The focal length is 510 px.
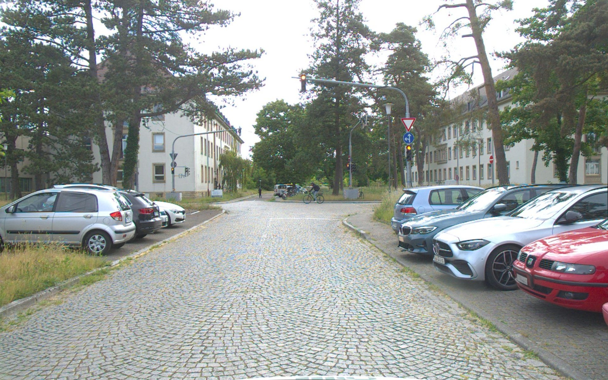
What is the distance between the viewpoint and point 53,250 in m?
9.78

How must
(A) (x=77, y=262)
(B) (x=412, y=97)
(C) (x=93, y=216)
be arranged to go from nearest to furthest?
(A) (x=77, y=262) → (C) (x=93, y=216) → (B) (x=412, y=97)

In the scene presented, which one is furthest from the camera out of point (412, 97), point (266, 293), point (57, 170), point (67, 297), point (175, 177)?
point (175, 177)

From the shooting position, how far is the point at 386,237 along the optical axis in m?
15.3

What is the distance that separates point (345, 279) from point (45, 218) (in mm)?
7462

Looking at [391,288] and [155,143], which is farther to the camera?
[155,143]

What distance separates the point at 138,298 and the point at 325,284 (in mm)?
2787

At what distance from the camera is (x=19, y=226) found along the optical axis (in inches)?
461

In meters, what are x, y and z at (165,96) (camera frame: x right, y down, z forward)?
(-8.66, -5.25, 30.95)

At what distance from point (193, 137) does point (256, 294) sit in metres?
55.2

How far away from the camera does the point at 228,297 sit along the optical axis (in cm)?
707

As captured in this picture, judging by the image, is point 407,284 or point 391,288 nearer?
point 391,288

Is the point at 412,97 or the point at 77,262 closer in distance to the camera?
the point at 77,262

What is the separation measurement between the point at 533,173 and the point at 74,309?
52.3 metres

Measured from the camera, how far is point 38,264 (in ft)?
28.4

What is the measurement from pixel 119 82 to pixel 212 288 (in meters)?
24.6

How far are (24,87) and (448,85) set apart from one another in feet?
75.9

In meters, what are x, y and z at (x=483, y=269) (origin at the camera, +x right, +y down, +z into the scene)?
(2.58, 1.17, 7.58)

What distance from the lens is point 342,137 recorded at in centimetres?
5369

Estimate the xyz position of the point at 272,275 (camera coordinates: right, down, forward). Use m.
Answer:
(-0.64, 1.46, 8.84)

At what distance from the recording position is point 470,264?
309 inches

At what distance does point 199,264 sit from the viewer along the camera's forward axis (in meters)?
10.3

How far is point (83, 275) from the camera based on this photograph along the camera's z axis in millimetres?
9310
